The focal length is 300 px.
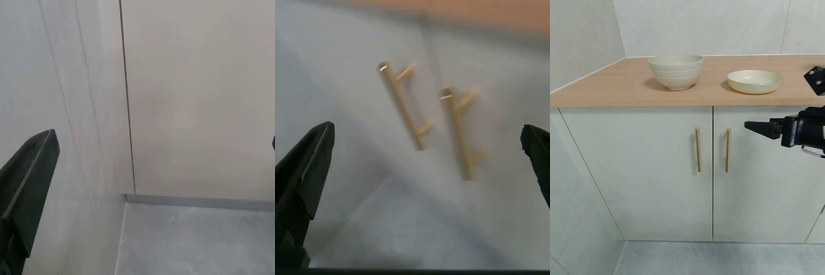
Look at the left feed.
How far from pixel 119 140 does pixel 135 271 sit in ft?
1.03

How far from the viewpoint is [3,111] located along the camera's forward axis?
0.20 meters

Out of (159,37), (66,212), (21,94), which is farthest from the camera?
(159,37)

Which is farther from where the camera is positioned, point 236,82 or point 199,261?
point 199,261

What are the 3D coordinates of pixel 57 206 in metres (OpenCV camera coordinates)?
(-0.083, 0.072, 0.311)

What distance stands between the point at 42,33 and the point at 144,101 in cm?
30.6

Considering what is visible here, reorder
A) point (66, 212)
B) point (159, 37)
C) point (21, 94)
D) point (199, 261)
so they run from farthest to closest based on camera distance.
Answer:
point (199, 261), point (159, 37), point (66, 212), point (21, 94)

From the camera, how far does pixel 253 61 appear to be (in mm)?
477

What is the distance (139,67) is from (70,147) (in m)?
0.22

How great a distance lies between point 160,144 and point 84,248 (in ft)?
0.92

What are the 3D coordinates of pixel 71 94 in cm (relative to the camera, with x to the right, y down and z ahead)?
(-7.3, -4.8, 33.4)

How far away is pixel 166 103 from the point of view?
546mm

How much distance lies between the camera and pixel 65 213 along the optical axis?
333 mm

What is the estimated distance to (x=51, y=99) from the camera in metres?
0.28

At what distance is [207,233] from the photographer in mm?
749

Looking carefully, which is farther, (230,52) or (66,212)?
(230,52)

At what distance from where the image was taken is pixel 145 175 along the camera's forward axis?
0.69 m

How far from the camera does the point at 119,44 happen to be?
1.578ft

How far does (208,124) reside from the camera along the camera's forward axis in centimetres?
57.3

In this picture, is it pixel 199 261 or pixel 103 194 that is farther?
pixel 199 261

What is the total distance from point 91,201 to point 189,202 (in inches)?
17.24

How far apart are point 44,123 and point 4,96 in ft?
0.21

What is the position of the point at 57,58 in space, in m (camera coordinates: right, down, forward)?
(-0.077, -0.075, 0.290)
